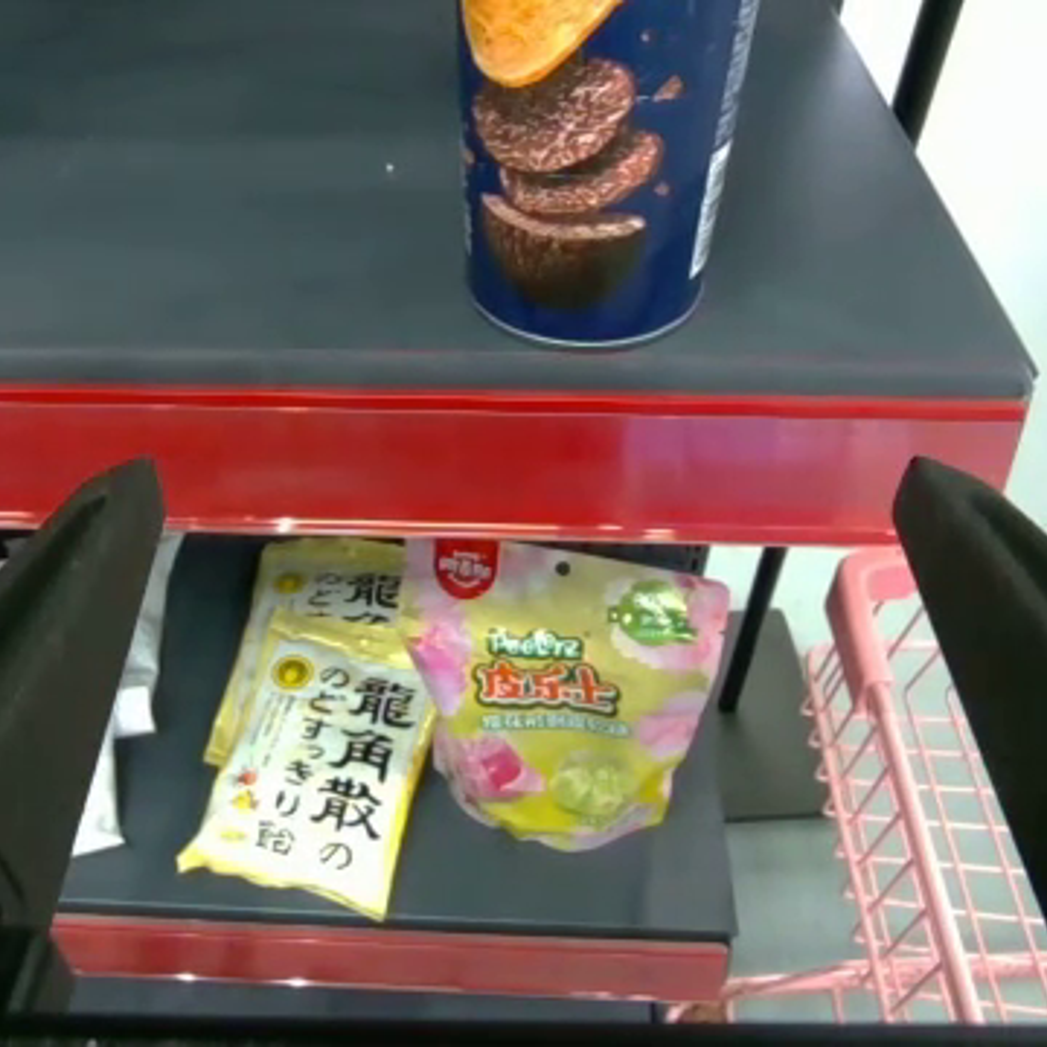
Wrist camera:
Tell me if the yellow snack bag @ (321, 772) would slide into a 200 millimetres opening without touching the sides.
yes

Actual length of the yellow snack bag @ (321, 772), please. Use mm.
approximately 178 millimetres

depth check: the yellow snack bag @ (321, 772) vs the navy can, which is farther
the yellow snack bag

